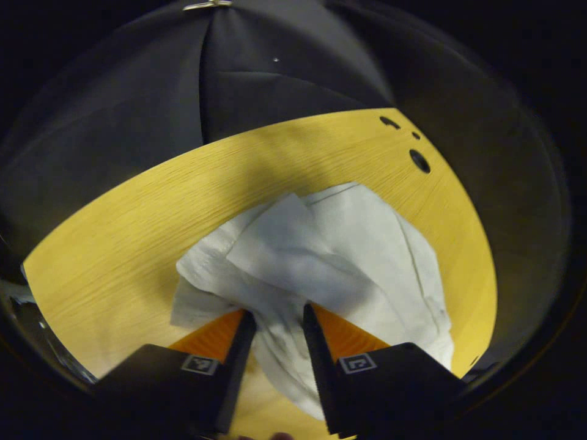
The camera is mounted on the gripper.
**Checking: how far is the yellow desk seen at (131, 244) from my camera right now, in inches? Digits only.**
4.7

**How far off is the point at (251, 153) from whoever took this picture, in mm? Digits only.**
186

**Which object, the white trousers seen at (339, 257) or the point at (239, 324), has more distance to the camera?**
white trousers seen at (339, 257)

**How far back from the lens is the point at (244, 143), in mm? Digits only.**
189

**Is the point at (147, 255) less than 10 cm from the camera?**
No

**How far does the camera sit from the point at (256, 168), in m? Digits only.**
0.180

